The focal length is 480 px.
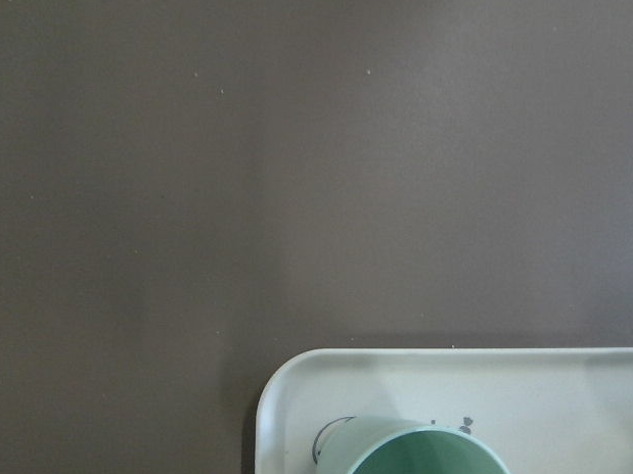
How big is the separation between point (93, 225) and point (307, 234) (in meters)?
0.113

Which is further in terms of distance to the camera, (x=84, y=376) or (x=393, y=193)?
(x=393, y=193)

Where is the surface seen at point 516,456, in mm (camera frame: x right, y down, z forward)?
(109, 119, 257)

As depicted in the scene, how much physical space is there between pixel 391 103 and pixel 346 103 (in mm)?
27

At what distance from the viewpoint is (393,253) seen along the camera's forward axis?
0.268 meters

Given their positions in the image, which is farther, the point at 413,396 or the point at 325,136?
the point at 325,136

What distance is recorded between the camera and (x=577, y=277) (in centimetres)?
28.1

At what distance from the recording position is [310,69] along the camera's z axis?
0.922 feet

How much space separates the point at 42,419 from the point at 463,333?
0.728 ft

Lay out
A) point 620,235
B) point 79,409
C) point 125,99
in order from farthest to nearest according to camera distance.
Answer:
point 620,235 > point 125,99 > point 79,409

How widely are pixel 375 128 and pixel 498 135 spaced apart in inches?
3.01

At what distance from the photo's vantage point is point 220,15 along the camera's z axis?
27.9cm

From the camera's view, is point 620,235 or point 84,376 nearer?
point 84,376

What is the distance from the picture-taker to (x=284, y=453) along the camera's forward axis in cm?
24.1

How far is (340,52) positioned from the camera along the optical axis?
28.5 centimetres

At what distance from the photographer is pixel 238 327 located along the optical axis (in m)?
0.250

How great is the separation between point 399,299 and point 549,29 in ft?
0.670

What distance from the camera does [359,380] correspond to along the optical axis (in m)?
0.252

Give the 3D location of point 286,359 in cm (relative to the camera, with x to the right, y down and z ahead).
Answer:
(-1.6, 6.5, 25.0)

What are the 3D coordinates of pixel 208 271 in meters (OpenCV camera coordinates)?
(-0.058, 0.018, 0.253)

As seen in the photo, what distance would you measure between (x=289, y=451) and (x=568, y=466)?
15.4 centimetres

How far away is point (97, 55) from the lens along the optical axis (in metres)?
0.265

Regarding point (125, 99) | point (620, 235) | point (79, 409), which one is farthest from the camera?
point (620, 235)
